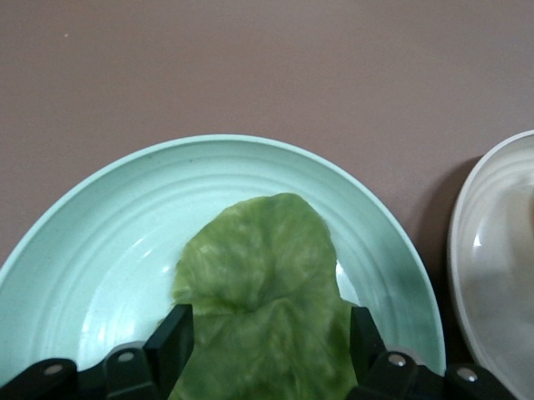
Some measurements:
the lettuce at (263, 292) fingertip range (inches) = 0.7
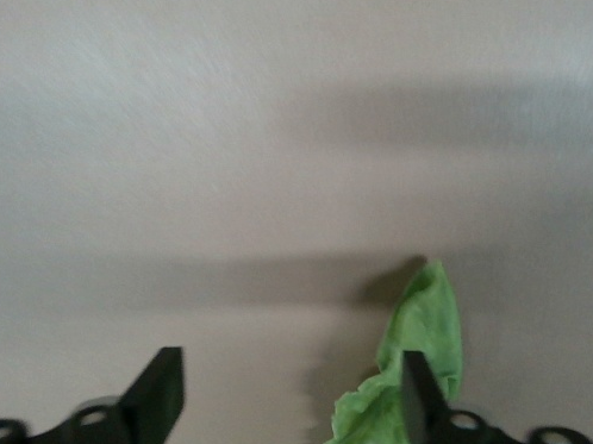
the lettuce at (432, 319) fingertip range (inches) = 3.1
